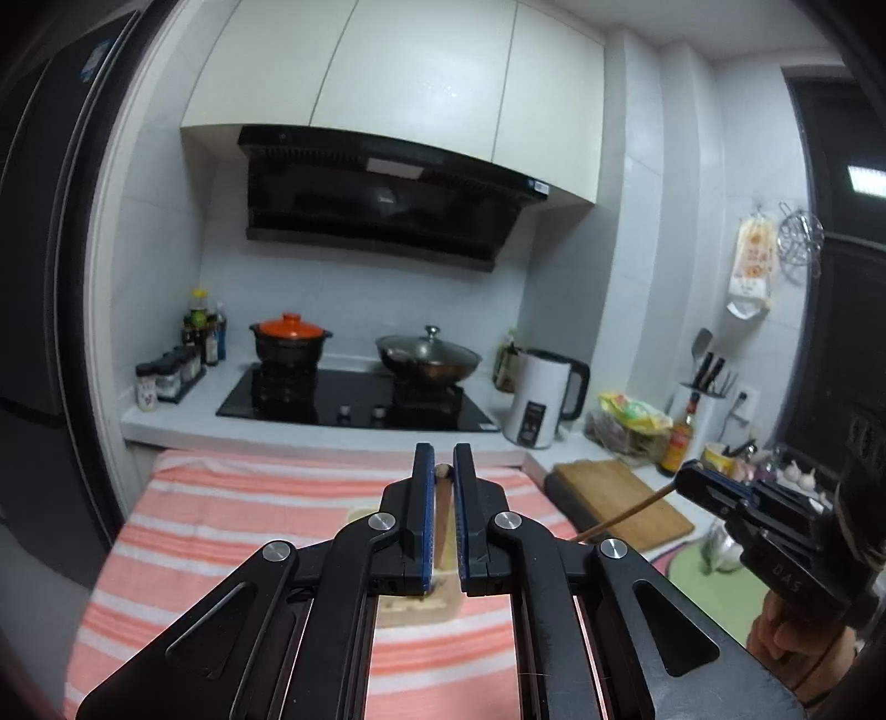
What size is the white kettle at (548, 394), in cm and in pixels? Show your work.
True span: about 24.6 cm
Edges: (536, 447), (558, 354)
Span in the image = sqrt((558 - 536)^2 + (447 - 354)^2) = 96 px
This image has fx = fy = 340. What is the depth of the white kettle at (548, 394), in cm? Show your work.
Distance = focal length * true span / span in the image = 340 * 24.6 / 96 = 87.1 cm
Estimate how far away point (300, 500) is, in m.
0.579
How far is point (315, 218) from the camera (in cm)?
96.2
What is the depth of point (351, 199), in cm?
93.0
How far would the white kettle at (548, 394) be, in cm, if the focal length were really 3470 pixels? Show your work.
Distance = focal length * true span / span in the image = 3470 * 24.6 / 96 = 889.2 cm
